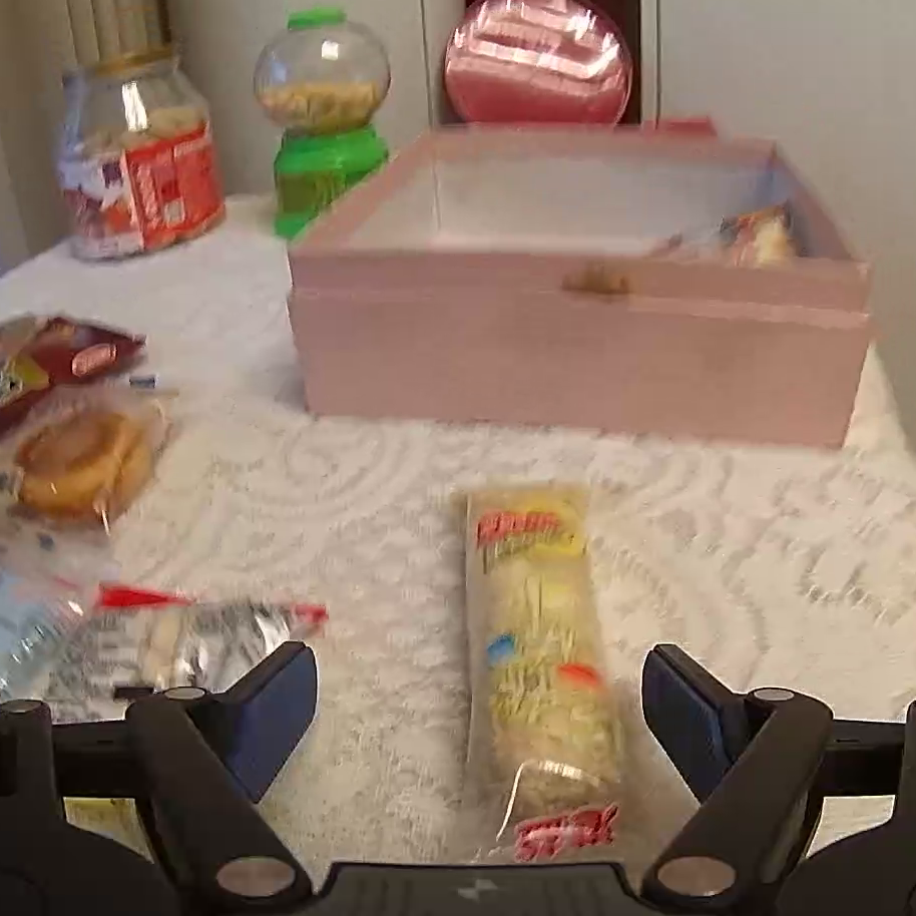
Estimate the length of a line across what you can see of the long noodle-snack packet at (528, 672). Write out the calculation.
True size ≈ 3.0 cm
Edge pixels: (470, 672), (604, 672)
Size in pixels = 604 - 470 = 134 px
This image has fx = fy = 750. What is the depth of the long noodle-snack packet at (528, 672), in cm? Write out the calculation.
Depth = focal length × true size / size in pixels = 750 × 3.0 / 134 = 16.8 cm
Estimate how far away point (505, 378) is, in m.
0.259
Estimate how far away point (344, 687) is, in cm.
17.3
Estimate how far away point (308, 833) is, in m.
0.137
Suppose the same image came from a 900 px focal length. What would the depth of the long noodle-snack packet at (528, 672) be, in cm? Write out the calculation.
Depth = focal length × true size / size in pixels = 900 × 3.0 / 134 = 20.1 cm
